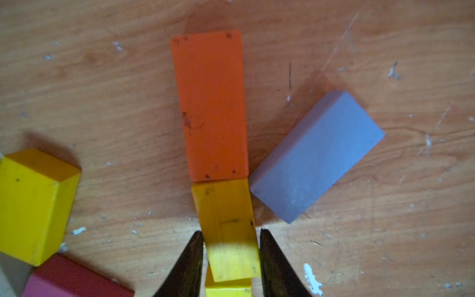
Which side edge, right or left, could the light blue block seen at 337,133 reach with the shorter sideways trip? right
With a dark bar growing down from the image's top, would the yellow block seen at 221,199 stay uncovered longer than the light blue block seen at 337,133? yes
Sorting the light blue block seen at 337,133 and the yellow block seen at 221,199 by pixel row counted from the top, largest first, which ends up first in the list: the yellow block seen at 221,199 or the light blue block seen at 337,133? the yellow block
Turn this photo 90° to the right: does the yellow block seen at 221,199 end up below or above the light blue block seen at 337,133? above
